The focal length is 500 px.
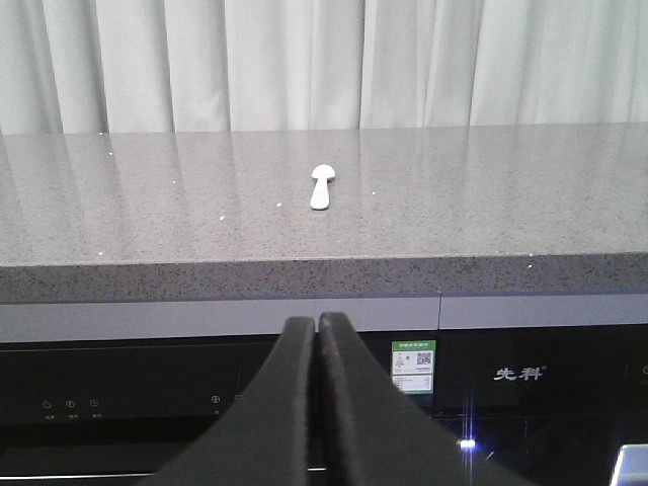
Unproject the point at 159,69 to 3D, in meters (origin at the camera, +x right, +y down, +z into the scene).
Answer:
(-0.309, -0.312, 1.033)

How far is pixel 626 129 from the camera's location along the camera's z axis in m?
0.995

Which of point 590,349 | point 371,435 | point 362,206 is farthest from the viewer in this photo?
point 362,206

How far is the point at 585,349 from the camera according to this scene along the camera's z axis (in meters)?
0.523

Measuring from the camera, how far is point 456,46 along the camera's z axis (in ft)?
3.330

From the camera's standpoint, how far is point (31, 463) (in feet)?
1.796

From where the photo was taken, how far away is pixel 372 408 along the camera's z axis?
0.079m

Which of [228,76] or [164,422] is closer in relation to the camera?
[164,422]

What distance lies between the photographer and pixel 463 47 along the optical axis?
1020 millimetres

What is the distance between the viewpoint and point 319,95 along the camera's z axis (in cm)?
104.9

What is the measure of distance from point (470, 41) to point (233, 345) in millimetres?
808

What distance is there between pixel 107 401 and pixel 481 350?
0.391 metres

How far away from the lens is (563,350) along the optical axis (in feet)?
1.717

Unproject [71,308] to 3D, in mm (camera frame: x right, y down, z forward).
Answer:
(-231, 82, 491)

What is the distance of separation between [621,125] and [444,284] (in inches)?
31.64

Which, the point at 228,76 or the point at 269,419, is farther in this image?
the point at 228,76

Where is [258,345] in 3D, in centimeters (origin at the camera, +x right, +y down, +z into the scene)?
(-5.4, 12.5, 51.5)

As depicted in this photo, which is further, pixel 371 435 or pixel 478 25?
pixel 478 25

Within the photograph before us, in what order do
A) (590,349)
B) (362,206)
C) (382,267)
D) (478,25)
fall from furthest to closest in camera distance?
(478,25)
(362,206)
(590,349)
(382,267)

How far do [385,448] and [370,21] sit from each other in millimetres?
1017

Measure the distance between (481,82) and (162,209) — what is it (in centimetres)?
72.6

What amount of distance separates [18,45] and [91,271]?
2.651 ft

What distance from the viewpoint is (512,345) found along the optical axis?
52.0 cm
